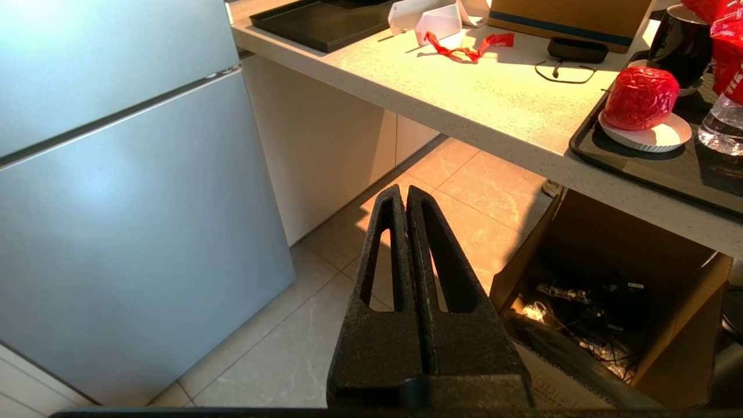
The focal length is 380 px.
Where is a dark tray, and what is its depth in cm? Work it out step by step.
Position in the image: (323, 24)
Edges: (254, 26), (388, 26)
Size in pixels = 388 - 254 = 134 px
Actual size ~ 27.7 cm
Depth = focal length * actual size / size in pixels = 380 * 27.7 / 134 = 78.6 cm
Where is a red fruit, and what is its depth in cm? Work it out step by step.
Position in the image: (643, 94)
Edges: (629, 130), (654, 68)
Size in pixels = sqrt((654 - 629)**2 + (130 - 68)**2) = 67 px
Actual size ~ 7.7 cm
Depth = focal length * actual size / size in pixels = 380 * 7.7 / 67 = 43.7 cm
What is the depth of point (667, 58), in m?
0.556
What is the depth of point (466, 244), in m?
1.439
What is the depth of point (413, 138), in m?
1.631
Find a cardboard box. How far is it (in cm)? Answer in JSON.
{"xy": [605, 22], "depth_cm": 65.8}
